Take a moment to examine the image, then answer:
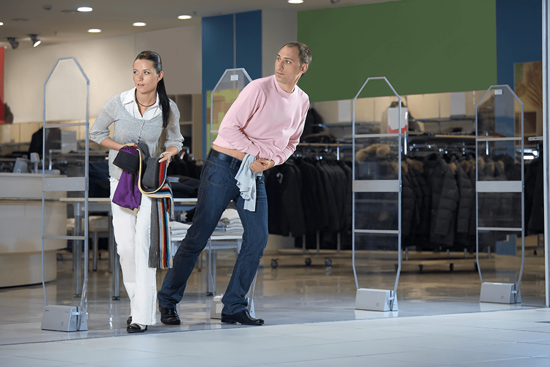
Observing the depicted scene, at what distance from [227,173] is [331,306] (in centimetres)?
205

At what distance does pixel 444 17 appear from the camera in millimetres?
13508

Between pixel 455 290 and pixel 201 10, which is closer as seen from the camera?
pixel 455 290

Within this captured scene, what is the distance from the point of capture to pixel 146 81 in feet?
20.1

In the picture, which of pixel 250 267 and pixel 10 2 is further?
pixel 10 2

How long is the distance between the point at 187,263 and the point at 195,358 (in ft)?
5.15

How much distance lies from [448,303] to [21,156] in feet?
35.4

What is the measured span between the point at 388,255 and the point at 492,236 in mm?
1855

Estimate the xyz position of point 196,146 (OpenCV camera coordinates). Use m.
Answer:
(-1.07, -0.50, 17.62)

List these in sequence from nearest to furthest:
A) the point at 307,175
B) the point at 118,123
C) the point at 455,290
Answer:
the point at 118,123, the point at 455,290, the point at 307,175

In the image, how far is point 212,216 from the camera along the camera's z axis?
6300 millimetres

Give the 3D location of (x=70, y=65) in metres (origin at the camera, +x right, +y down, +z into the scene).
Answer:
(-1.03, -0.59, 6.50)

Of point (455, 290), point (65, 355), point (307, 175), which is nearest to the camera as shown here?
point (65, 355)

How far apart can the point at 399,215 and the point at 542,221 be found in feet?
15.6

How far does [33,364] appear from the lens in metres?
4.60

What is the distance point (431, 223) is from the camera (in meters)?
12.9

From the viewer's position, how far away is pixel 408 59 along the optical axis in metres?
13.8

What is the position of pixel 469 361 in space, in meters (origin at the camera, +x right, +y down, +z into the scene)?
(0.72, 0.66, 4.77)

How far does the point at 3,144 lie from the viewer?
20.4 m

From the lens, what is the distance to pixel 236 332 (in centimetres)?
603

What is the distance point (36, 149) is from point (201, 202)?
37.7ft

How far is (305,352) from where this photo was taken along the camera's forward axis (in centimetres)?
511

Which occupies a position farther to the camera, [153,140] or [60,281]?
[60,281]
